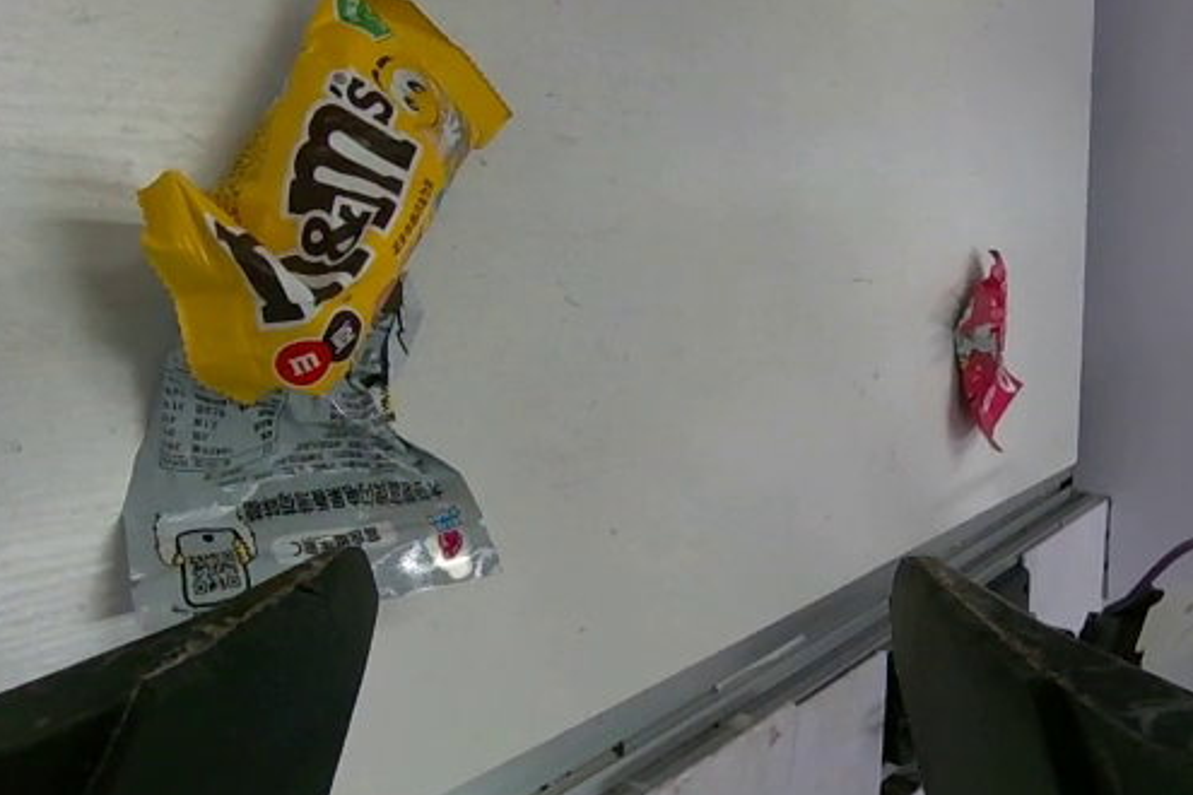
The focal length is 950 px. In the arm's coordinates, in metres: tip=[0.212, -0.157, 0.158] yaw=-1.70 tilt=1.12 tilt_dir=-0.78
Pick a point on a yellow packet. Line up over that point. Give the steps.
Yellow packet: pixel (280, 263)
Going straight down, the gripper lands at: (226, 503)
Offset right in the picture ~ -0.004 m
Offset up in the picture ~ 0.055 m
Picture right, in the arm's axes = (cos(yaw), sin(yaw)) = (cos(-1.70), sin(-1.70)) = (-0.129, -0.992)
Picture up, in the arm's axes = (-sin(yaw), cos(yaw)) = (0.992, -0.129)
Move = offset right * picture right + offset up * picture up = -0.004 * (-0.129, -0.992) + 0.055 * (0.992, -0.129) = (0.055, -0.003) m
Goal = tip + move = (0.212, -0.157) + (0.055, -0.003) = (0.267, -0.160) m
Length of the move = sqrt(0.055**2 + (-0.003)**2) = 0.055 m
Already lined up (within 0.02 m)? 0.055 >= 0.02, so no
